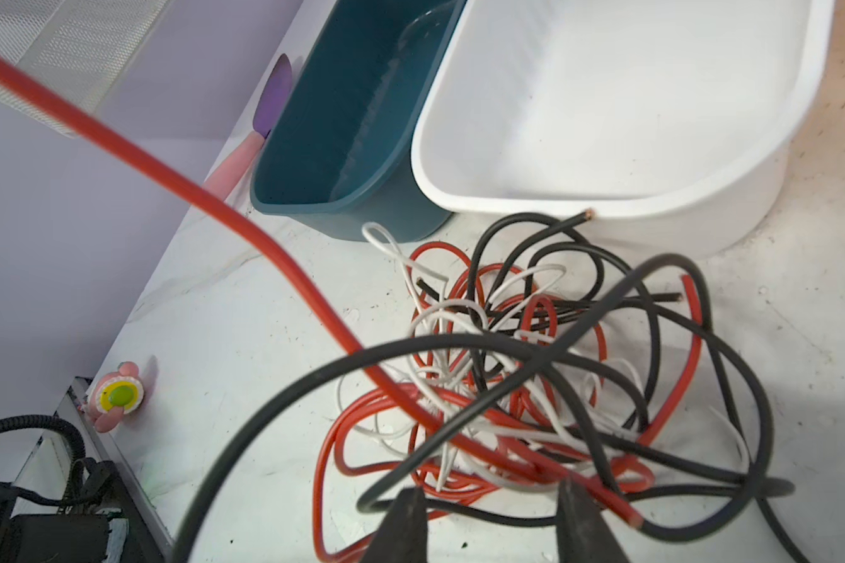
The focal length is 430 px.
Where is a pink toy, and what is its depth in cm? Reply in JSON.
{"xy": [118, 394], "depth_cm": 38.0}
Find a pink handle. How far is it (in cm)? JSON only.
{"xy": [227, 174], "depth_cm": 45.6}
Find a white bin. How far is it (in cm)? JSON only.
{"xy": [626, 87], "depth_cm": 23.4}
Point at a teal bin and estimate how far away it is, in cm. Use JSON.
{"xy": [332, 171], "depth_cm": 34.9}
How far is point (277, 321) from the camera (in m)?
0.335
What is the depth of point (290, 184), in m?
0.322
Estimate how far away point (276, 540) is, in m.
0.246
